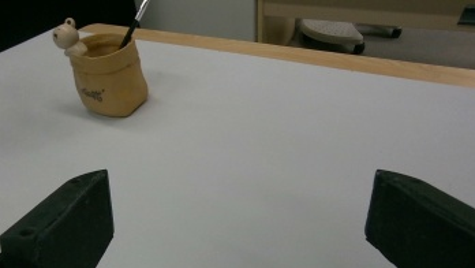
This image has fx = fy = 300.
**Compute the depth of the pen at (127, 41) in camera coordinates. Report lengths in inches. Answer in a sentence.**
The estimated depth of the pen at (127, 41) from the camera is 13.3 inches.

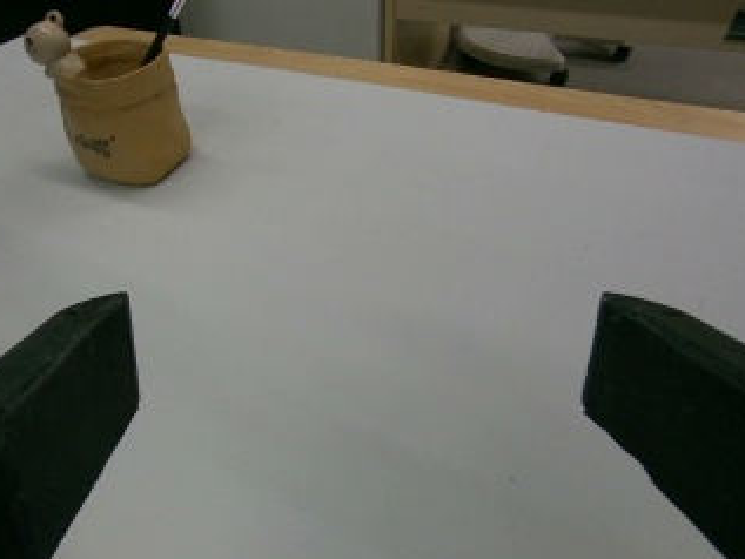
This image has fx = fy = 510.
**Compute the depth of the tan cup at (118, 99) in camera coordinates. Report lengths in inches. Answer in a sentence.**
The estimated depth of the tan cup at (118, 99) from the camera is 12.3 inches.

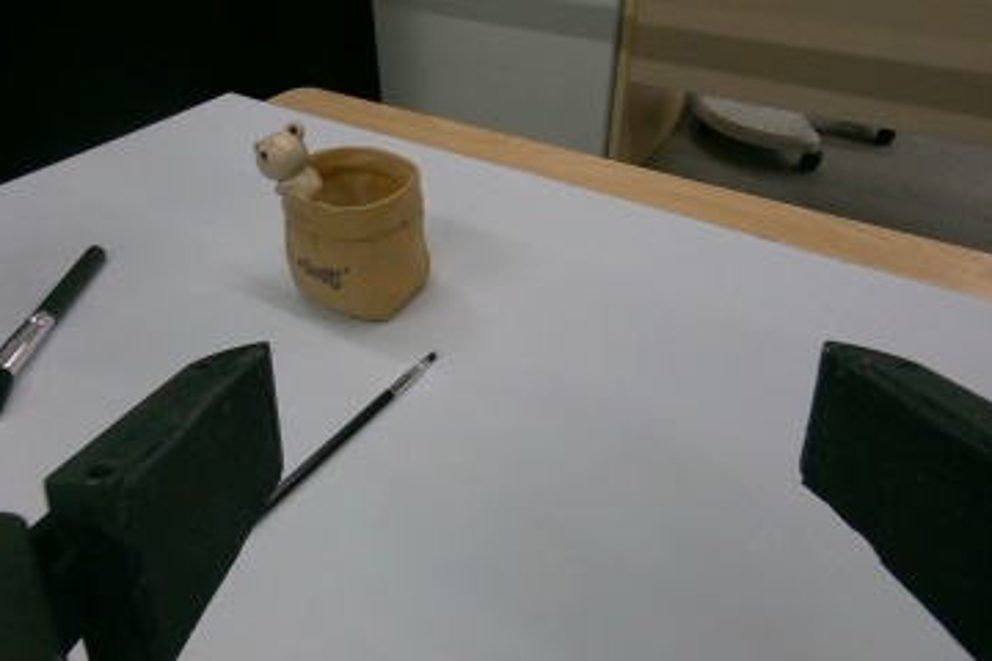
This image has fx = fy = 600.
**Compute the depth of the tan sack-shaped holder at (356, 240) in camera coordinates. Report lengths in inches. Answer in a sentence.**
The estimated depth of the tan sack-shaped holder at (356, 240) from the camera is 12.3 inches.

